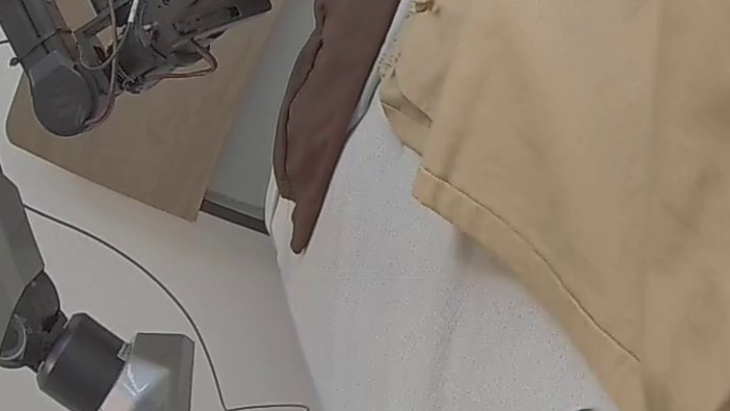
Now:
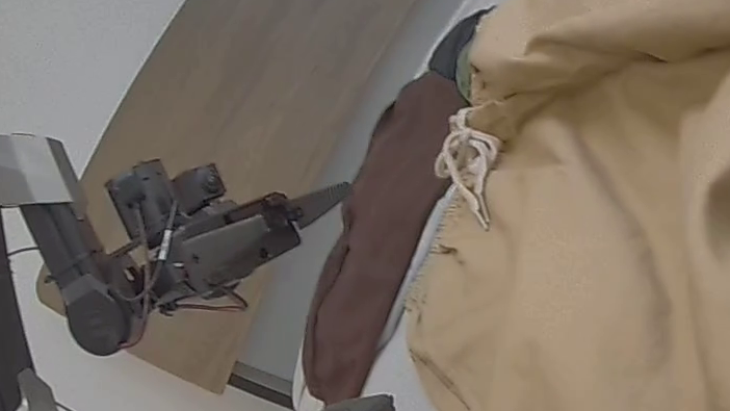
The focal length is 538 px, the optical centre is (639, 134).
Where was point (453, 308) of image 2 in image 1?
[428, 52]
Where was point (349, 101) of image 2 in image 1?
out of view
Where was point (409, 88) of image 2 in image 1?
out of view
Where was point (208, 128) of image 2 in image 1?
out of view
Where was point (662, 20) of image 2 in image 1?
out of view
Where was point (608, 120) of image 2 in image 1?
out of view
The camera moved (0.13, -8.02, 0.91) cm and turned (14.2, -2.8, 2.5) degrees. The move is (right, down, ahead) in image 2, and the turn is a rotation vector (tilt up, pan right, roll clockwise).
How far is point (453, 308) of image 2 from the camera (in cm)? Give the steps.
Match in image 1: (428, 52)
Lens distortion: too large to triangulate
Estimated depth ~ 34.3 cm
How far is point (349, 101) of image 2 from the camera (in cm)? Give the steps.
Match in image 1: out of view, so can't triangulate
Estimated depth ~ 96.0 cm
